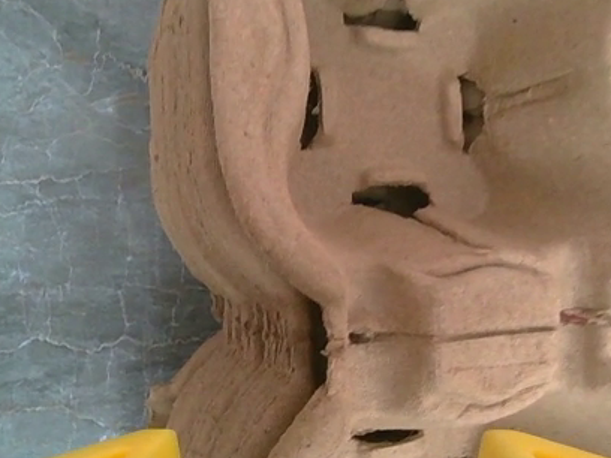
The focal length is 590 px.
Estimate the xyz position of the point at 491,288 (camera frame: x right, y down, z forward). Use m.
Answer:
(0.036, 0.011, 0.113)

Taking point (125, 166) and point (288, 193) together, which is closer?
point (288, 193)

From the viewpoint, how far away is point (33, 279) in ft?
0.63

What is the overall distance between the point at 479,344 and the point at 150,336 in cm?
13.0

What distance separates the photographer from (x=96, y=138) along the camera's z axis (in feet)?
0.65

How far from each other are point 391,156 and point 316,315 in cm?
6.3

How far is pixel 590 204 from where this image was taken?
13.6cm

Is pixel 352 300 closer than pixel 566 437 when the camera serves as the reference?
Yes

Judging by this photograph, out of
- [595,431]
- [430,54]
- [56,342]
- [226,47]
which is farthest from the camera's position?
[56,342]

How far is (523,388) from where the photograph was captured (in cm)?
11.8

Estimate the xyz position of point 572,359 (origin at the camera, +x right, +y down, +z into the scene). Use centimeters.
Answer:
(6.1, 3.0, 13.1)

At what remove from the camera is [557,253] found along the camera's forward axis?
0.428ft

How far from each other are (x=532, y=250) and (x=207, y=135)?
73 millimetres

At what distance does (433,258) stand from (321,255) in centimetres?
2.6

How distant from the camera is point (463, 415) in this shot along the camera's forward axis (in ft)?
0.37

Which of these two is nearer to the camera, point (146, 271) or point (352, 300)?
point (352, 300)

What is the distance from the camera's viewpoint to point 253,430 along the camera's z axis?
11.4cm

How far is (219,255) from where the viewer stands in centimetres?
12.4

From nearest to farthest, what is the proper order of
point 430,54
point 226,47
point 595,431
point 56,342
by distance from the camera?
point 226,47, point 595,431, point 430,54, point 56,342

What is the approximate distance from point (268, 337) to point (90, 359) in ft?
0.33

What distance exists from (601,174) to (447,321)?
0.06m

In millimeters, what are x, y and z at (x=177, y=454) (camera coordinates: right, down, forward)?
(-20, 35, 92)

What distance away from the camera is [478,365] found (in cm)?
11.1
